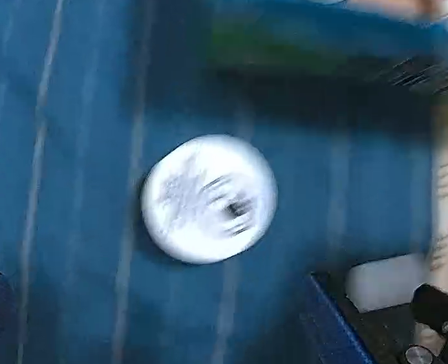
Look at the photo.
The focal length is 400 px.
Compute the depth of the white round container at (210, 199) in camera coordinates. I need it in inches. Answer in JSON.
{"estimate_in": 8.4}

Which one is less deep in the scene, the spot at pixel (402, 357) or the spot at pixel (243, 62)? Answer in JSON.
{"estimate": "spot at pixel (402, 357)"}

Compute the depth of the spot at pixel (85, 97) in camera coordinates. I need it in inches. Answer in JSON.
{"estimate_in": 9.4}

